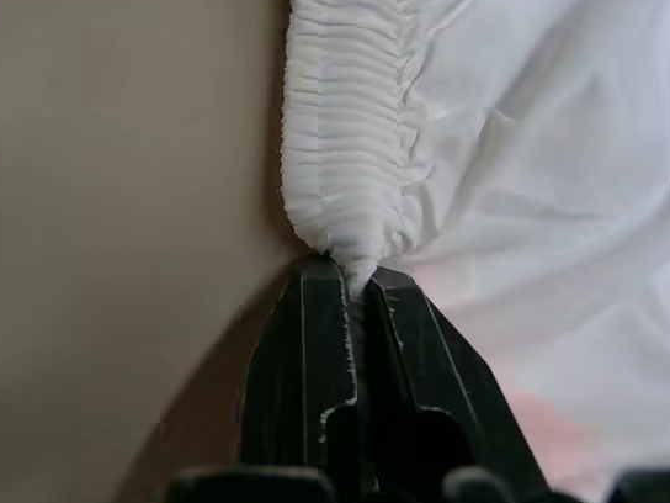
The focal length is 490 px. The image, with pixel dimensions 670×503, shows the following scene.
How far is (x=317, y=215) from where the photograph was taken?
90mm

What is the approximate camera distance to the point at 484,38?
0.108 meters

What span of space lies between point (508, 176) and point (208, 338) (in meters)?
0.075

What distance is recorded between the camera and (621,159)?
0.125m

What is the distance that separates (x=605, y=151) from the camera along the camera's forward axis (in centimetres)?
12.2

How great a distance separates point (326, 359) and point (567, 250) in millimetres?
82

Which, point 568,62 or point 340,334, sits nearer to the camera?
point 340,334

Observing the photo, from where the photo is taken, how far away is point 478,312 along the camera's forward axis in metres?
0.111

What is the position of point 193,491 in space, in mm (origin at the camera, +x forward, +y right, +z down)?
(46, -14, 23)

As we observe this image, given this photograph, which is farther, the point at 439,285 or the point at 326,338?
the point at 439,285

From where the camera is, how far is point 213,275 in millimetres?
97

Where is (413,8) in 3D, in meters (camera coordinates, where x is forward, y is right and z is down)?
(0.101, 0.016, -0.051)

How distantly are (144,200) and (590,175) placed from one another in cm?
10.4

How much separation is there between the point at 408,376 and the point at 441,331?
11mm

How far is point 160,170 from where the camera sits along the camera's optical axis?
9.3 cm

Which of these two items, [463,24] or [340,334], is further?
[463,24]

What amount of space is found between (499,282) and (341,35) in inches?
2.55

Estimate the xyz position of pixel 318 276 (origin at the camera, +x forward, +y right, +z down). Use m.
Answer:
(0.078, -0.003, 0.004)

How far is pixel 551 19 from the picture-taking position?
11.4 cm

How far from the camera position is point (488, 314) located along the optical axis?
0.370 feet
